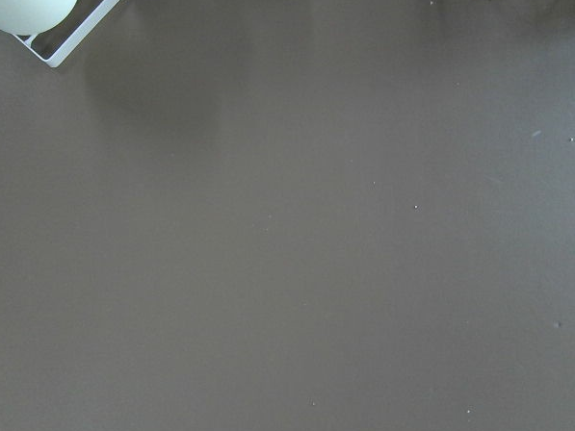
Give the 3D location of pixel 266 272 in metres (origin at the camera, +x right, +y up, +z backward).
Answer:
(-0.018, -0.049, -0.384)

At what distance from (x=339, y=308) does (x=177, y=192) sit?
0.562 feet

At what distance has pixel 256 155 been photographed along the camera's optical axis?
39.1cm

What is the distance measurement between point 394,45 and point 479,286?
22.5cm

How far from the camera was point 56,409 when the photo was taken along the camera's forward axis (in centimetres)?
37.1

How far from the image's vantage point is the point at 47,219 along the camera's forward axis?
382mm

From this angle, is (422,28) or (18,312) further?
(422,28)

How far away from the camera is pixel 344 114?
0.396m

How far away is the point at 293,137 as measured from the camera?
39.3 centimetres

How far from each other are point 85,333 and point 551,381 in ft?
1.318

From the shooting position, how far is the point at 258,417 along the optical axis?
1.231ft

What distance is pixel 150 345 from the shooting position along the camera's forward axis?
1.236 feet

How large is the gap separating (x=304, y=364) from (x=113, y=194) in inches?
8.63

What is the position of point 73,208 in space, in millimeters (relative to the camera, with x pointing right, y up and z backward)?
(-183, 6, -383)

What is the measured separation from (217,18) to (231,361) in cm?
29.9

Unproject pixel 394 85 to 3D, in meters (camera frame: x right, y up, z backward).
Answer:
(0.095, 0.115, -0.399)

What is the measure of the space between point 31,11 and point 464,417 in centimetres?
45.0

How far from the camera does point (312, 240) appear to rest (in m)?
0.387

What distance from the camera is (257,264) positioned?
0.385 m
